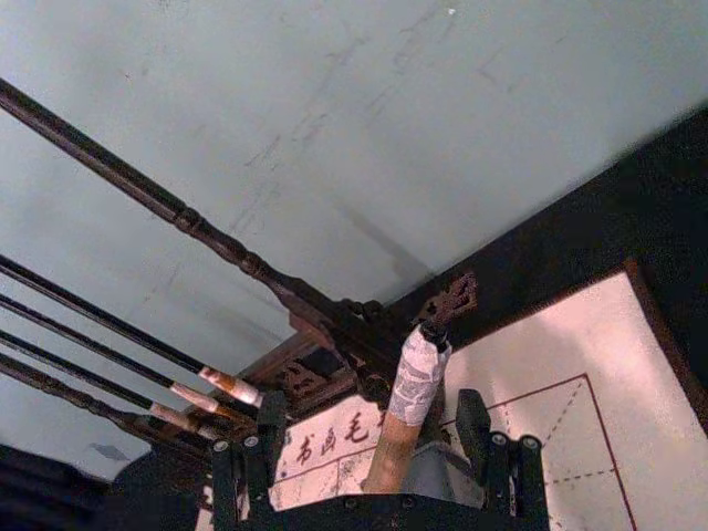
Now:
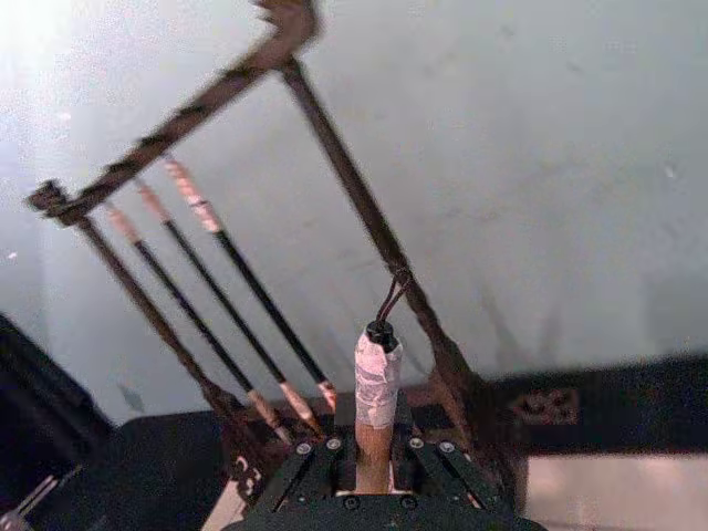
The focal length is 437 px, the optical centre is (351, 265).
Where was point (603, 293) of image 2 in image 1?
[456, 166]
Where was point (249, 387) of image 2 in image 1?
[149, 403]
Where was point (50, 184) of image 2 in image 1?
out of view
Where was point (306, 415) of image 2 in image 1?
[214, 407]
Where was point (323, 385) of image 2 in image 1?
[203, 373]
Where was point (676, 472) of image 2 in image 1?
[563, 316]
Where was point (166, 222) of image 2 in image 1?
out of view
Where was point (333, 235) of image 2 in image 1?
hidden
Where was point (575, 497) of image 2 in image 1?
[485, 379]
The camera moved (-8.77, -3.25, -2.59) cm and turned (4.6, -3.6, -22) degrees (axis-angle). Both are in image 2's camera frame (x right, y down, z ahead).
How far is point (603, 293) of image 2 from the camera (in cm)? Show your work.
Match in image 1: (456, 166)
Lens distortion: small
Corrected for the turn = (456, 166) rotated by (-4.6, 3.6, 22) degrees = (507, 252)
Parallax in x = 507 - 603 = -96 px
Pixels from centre = 507 - 351 = 156 px
Depth = (focal length * move right - pixels from centre * move ahead) / parallax = (437 * (-8.77) - 156 * (-2.59)) / (-96) = (-3832.49 - (-404.04)) / (-96) = -3428.45 / (-96) = 35.7 cm
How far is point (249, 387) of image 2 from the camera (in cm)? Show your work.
Match in image 1: (149, 403)
Lens distortion: small
Corrected for the turn = (149, 403) rotated by (-4.6, 3.6, 22) degrees = (134, 356)
Parallax in x = 134 - 249 = -115 px
Pixels from centre = 134 - 351 = -217 px
Depth = (focal length * move right - pixels from centre * move ahead) / parallax = (437 * (-8.77) - (-217) * (-2.59)) / (-115) = (-3832.49 - 562.03) / (-115) = -4394.52 / (-115) = 38.2 cm
